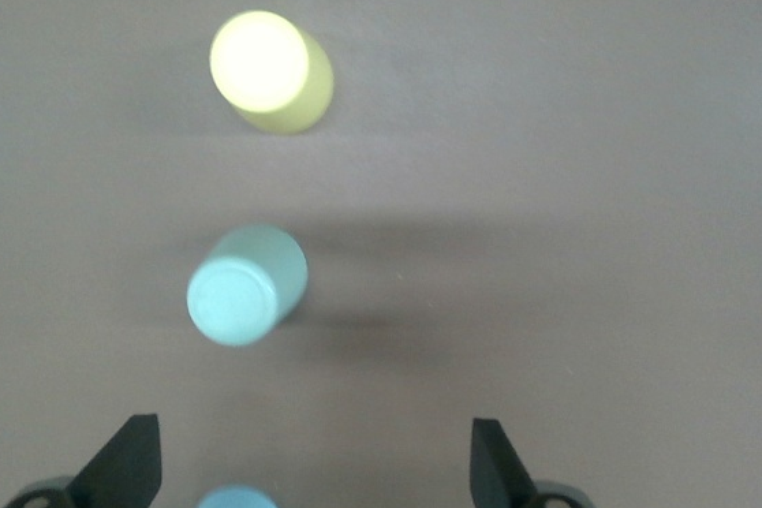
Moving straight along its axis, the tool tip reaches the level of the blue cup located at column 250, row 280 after 15 cm.
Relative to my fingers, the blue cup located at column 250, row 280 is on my left.
